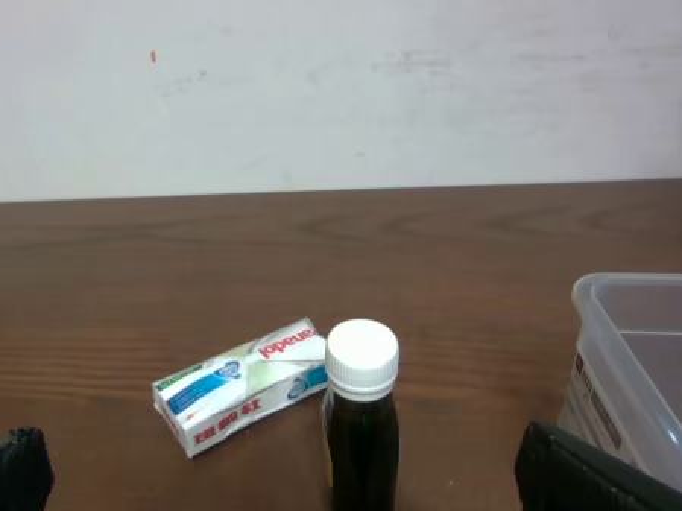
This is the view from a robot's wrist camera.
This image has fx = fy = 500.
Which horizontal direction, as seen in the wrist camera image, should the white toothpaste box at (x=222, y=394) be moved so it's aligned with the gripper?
right

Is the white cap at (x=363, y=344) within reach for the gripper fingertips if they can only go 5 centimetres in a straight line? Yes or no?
no

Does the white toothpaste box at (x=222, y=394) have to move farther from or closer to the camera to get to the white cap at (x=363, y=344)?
closer

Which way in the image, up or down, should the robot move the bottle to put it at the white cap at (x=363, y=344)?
up

